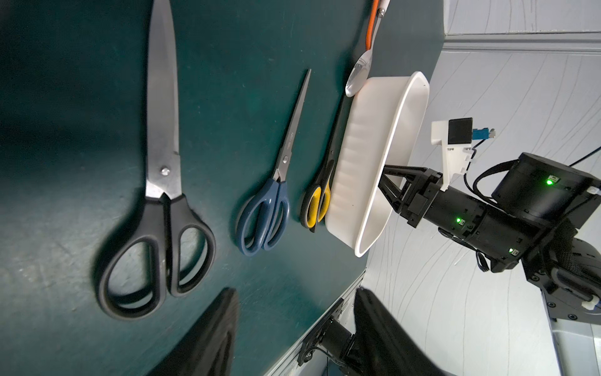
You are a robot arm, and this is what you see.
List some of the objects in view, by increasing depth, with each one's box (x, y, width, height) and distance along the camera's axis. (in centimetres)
black-handled scissors: [97, 0, 119, 320], 12.7 cm
blue-handled scissors: [235, 69, 76, 187], 19.3 cm
white plastic container: [326, 72, 103, 185], 23.8 cm
metal spoon: [345, 0, 45, 97], 24.5 cm
yellow and black scissors: [300, 96, 52, 136], 26.7 cm

